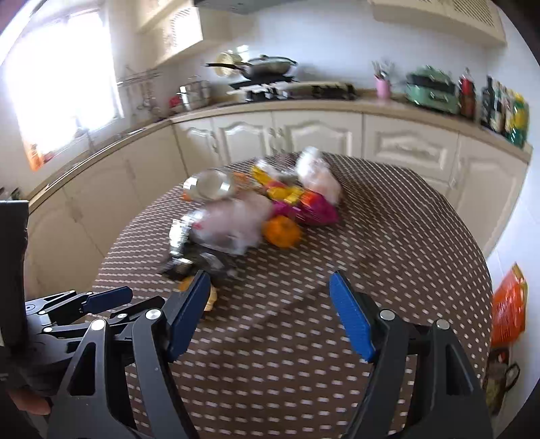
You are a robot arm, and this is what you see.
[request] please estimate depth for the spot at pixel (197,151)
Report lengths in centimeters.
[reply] 127.8 centimeters
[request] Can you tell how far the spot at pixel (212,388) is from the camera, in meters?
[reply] 0.118 meters
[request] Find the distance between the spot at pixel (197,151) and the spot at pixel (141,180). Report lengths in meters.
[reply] 0.426 meters
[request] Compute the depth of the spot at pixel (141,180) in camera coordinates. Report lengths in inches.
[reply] 45.7 inches
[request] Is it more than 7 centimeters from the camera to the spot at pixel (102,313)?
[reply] Yes
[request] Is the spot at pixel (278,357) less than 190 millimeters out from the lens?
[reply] Yes
